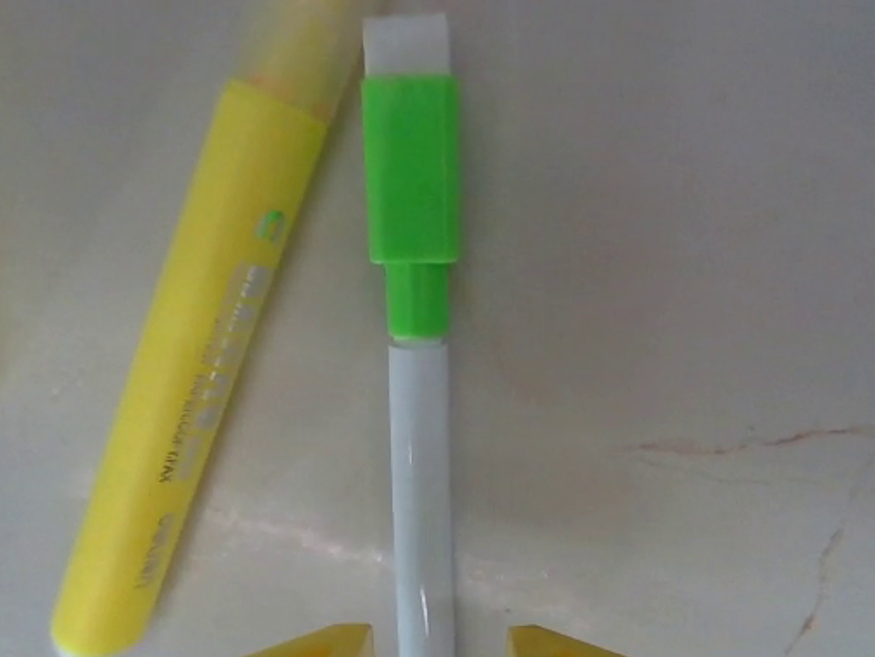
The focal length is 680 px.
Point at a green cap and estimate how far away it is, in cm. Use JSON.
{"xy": [412, 177], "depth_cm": 9.0}
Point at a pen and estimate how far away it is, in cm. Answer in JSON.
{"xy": [274, 111], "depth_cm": 8.8}
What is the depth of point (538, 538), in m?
0.114
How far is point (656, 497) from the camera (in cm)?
11.1
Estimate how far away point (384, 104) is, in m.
0.089
